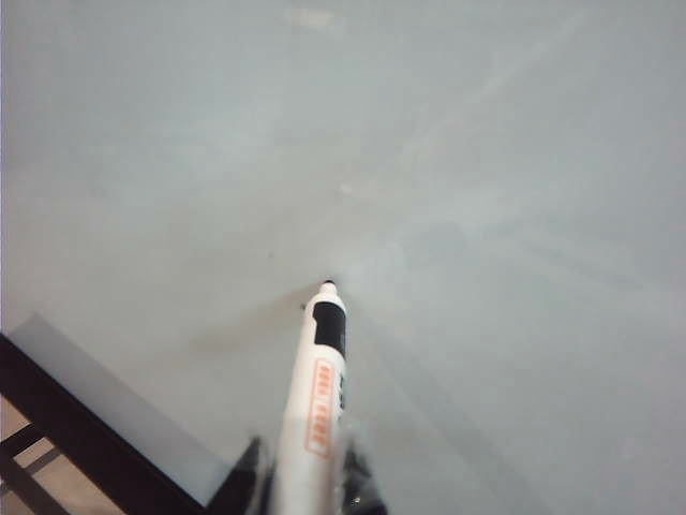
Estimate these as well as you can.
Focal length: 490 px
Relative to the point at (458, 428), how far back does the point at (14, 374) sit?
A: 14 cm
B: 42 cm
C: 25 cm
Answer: C: 25 cm
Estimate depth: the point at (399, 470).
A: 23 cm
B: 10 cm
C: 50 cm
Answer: A: 23 cm
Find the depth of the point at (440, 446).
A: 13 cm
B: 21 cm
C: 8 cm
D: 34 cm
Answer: B: 21 cm
